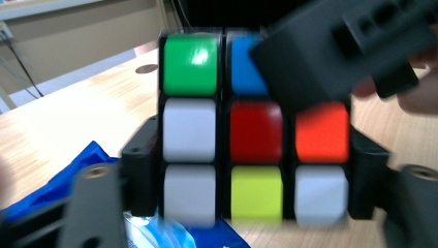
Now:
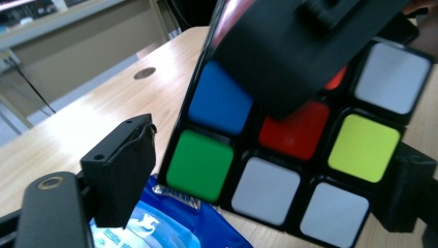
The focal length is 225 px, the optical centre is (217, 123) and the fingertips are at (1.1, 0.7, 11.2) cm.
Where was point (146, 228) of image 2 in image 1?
[140, 219]
